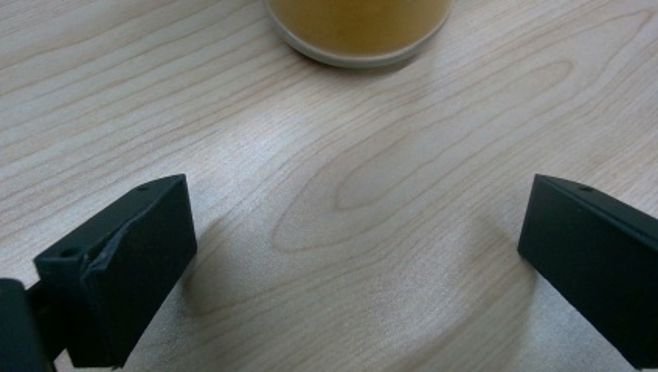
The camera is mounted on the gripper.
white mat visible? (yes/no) No.
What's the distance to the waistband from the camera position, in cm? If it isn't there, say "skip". skip
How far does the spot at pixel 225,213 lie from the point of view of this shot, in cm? I'd say 12.8 cm.
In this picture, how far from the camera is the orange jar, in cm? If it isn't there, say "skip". Around 14.6 cm.
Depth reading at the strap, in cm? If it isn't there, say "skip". skip
